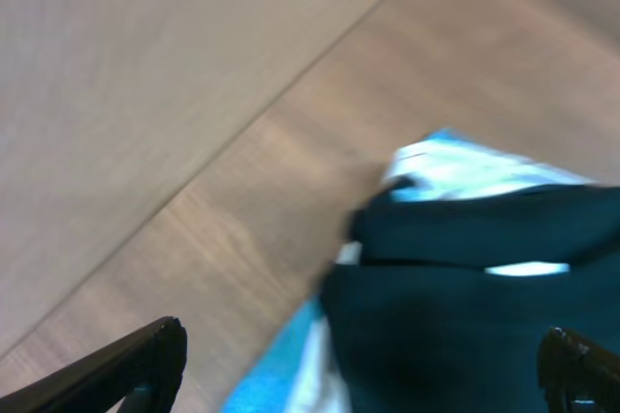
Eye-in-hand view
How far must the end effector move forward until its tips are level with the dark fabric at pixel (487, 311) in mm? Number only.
64
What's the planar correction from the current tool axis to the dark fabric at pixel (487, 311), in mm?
right by 58; down by 48
